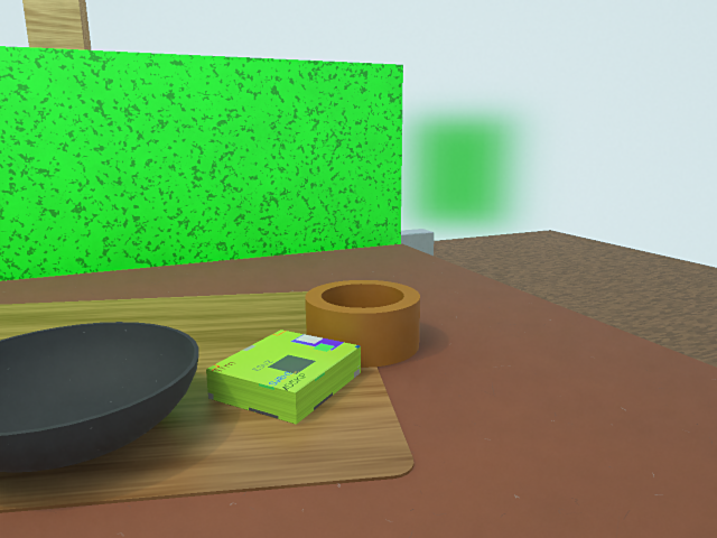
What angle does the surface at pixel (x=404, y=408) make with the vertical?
Around 90 deg
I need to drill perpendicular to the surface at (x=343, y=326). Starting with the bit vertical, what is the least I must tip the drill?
Around 90 deg
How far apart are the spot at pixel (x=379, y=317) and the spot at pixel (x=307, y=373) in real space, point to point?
Around 3.5 in
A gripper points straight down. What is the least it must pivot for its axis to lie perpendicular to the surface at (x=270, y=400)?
Around 90 deg
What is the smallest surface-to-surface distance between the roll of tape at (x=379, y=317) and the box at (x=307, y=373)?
Around 0.2 in
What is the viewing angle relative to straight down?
Around 76 deg
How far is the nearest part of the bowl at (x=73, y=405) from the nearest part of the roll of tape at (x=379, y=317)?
Around 4.4 in
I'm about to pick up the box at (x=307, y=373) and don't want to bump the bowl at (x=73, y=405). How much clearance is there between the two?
Around 0.5 in
